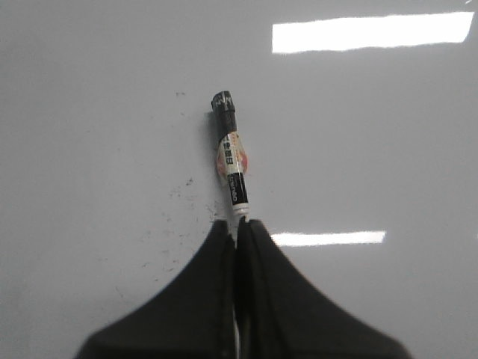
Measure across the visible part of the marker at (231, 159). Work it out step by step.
Physical span ≈ 11.8 cm
Edge pixels: (225, 91), (236, 215)
Span in the image = √((236 − 225)² + (215 − 91)²) = 124 px
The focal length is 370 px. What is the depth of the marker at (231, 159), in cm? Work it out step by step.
Distance from the camera = focal length × physical span / span in the image = 370 × 11.8 / 124 = 35.2 cm
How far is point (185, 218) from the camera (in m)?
0.35
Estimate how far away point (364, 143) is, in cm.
36.8
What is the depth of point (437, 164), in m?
0.36
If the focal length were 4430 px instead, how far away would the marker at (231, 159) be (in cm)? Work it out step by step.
Distance from the camera = focal length × physical span / span in the image = 4430 × 11.8 / 124 = 421.6 cm
